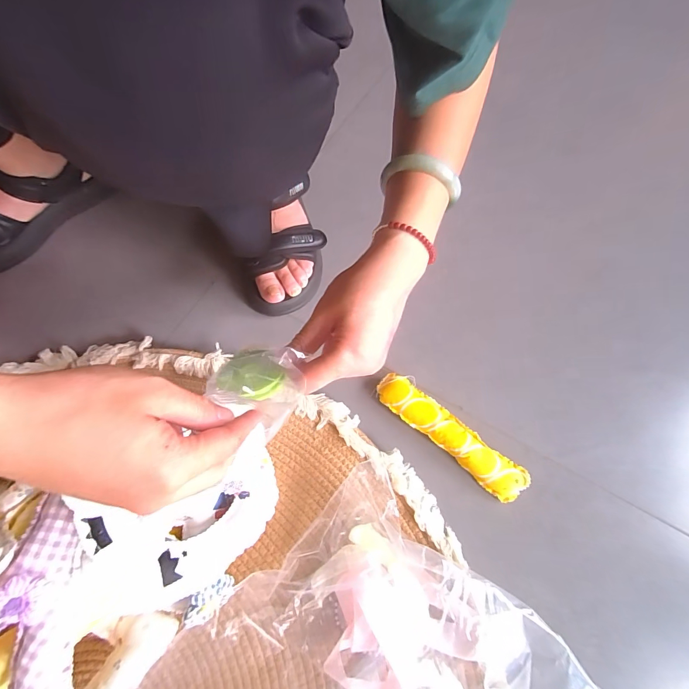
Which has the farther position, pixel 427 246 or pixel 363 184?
pixel 363 184

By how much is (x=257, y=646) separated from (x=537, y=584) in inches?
11.87

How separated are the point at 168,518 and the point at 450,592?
29.0cm

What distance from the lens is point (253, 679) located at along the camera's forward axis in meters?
0.356

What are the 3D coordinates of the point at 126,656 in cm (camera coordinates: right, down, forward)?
(-19.9, 28.4, 32.8)

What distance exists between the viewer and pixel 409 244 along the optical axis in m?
0.293

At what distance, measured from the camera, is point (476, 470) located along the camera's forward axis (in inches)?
16.99

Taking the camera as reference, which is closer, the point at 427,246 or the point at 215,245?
the point at 427,246

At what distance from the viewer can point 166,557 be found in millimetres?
316

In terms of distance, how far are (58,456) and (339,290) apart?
20.1cm

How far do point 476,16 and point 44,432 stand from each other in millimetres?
318

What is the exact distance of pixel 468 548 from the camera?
408 mm

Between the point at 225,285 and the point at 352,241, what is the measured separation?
0.869 ft

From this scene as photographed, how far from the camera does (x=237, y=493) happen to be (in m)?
0.381

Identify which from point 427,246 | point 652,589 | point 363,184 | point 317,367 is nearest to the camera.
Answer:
point 317,367

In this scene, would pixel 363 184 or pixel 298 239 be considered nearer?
pixel 298 239

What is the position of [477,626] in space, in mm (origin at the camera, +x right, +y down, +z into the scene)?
(125, 267, 352)

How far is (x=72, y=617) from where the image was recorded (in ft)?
1.011

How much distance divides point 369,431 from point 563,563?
256 millimetres

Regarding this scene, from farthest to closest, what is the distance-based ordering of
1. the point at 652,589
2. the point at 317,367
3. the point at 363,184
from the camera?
the point at 363,184 → the point at 652,589 → the point at 317,367

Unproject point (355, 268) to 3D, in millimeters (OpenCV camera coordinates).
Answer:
(8, -60, 295)

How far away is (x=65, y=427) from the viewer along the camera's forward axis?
0.166 m

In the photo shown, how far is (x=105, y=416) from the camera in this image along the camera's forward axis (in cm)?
17.5
